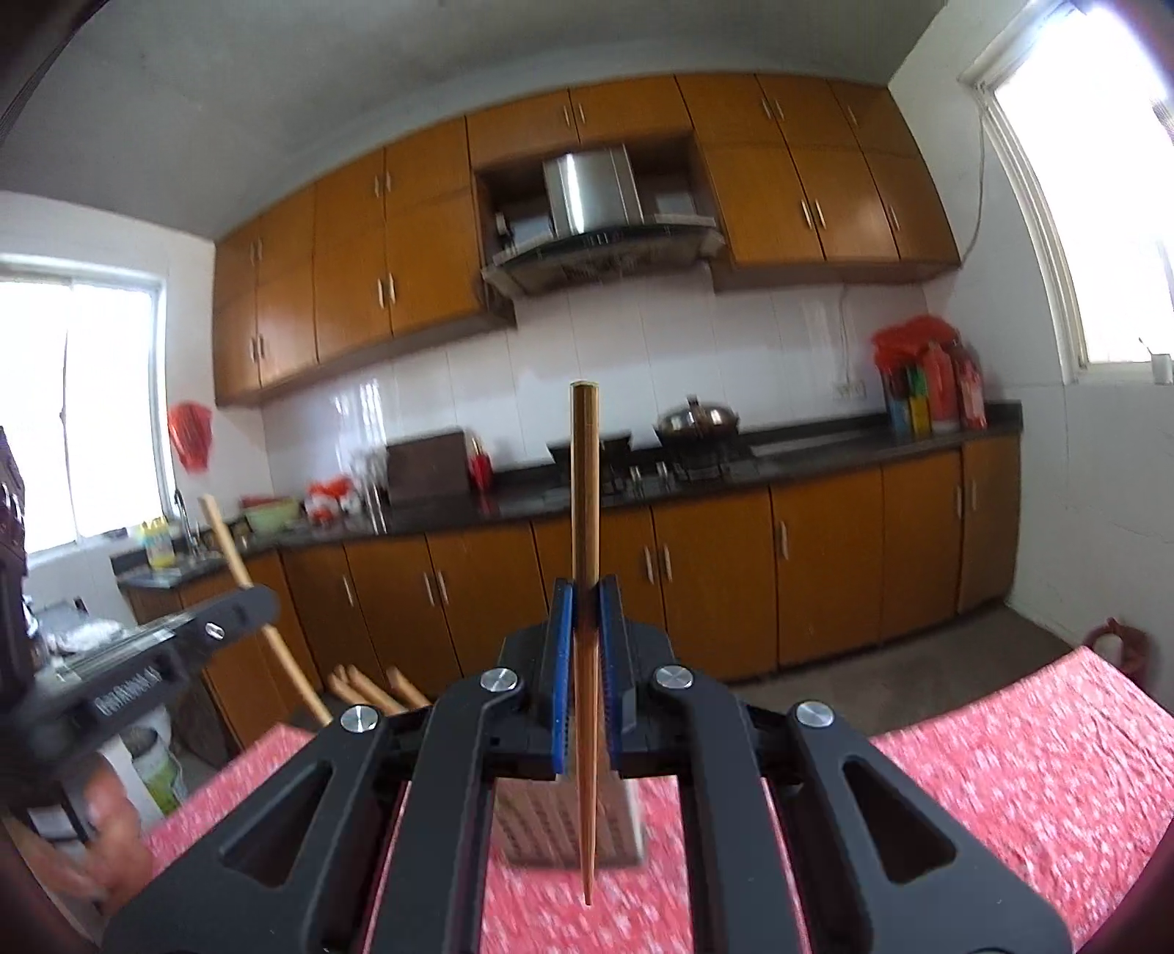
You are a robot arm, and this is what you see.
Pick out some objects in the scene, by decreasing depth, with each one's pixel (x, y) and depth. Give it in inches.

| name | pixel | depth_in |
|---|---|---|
| brown wooden cabinet | [351, 303] | 61.8 |
| brown wooden cabinet | [322, 588] | 60.3 |
| red plastic bag | [897, 346] | 59.4 |
| brown wooden cabinet | [432, 249] | 59.2 |
| brown wooden cabinet | [396, 588] | 58.1 |
| brown wooden cabinet | [489, 581] | 56.2 |
| brown wooden cabinet | [538, 125] | 54.8 |
| brown wooden cabinet | [628, 550] | 53.7 |
| brown wooden cabinet | [766, 216] | 53.2 |
| brown wooden cabinet | [621, 111] | 53.1 |
| silver range hood | [602, 232] | 52.9 |
| brown wooden cabinet | [716, 555] | 52.5 |
| brown wooden cabinet | [852, 224] | 51.4 |
| brown wooden cabinet | [830, 530] | 50.3 |
| brown wooden cabinet | [921, 230] | 49.5 |
| brown wooden cabinet | [923, 496] | 47.9 |

